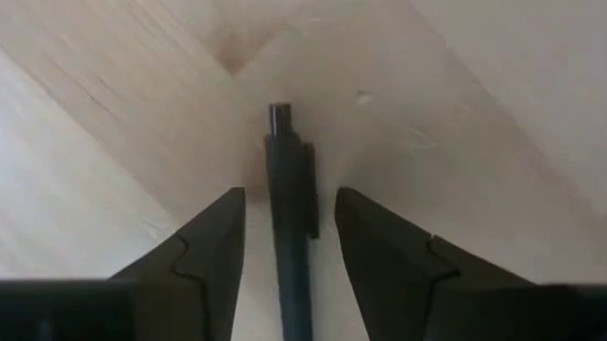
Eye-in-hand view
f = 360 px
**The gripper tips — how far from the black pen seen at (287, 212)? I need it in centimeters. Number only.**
0.6

